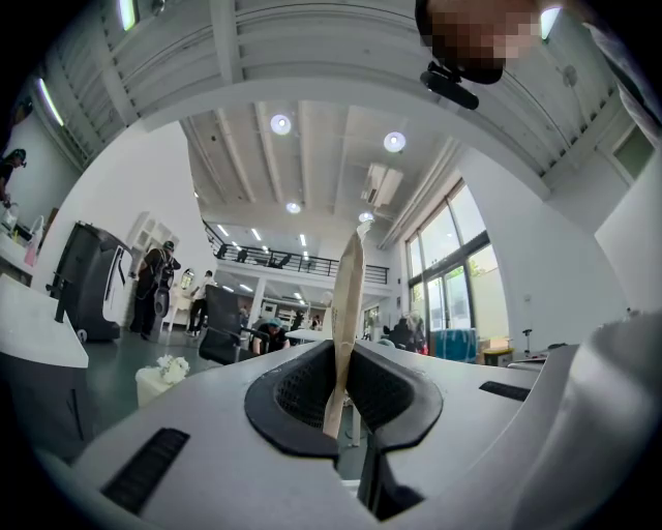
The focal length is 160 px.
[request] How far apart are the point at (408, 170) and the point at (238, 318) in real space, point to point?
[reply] 582cm.
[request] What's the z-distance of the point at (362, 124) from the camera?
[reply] 350cm.
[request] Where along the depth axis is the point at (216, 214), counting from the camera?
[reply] 656cm.
